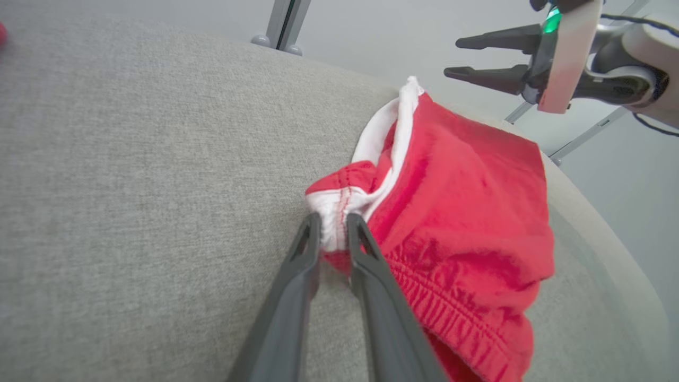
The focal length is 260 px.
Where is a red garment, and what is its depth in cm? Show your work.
Location: (442, 183)
Edges: (360, 137), (534, 299)
Size in pixels = √((534 − 360)² + (299 − 137)²) = 238 px
Physical size ≈ 14.6 cm
Depth = focal length × physical size ÷ size in pixels = 260 × 14.6 ÷ 238 = 15.9 cm
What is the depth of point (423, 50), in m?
0.673
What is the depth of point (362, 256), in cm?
8.2
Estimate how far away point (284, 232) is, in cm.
12.6
